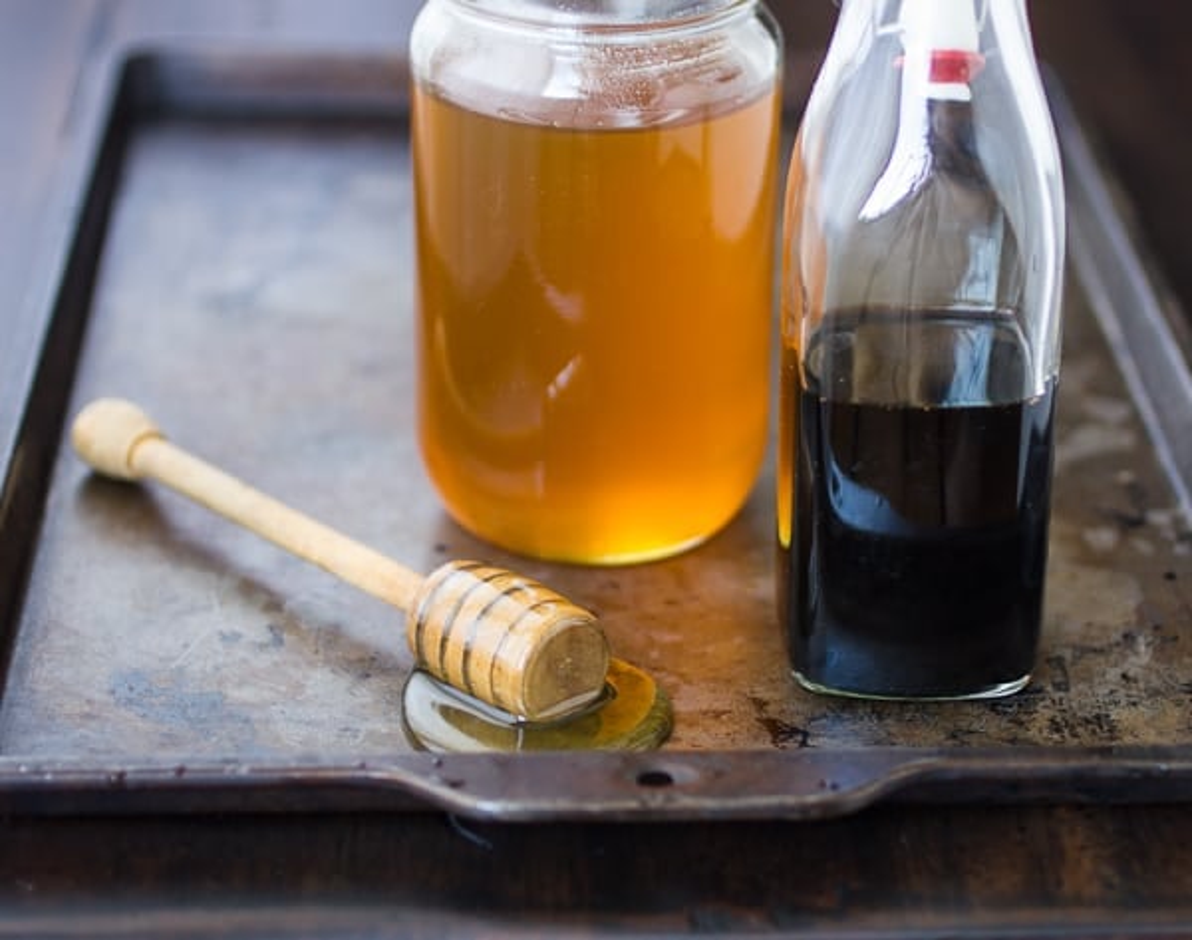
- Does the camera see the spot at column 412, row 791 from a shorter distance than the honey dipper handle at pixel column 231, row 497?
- Yes
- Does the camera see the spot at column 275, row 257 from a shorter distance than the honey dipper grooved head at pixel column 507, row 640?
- No
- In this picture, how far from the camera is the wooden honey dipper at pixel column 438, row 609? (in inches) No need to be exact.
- 28 inches
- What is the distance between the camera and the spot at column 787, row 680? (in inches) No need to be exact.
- 29 inches
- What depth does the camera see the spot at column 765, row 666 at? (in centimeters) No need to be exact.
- 74 centimeters
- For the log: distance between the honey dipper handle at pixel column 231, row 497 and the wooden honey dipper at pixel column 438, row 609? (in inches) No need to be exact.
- 4 inches
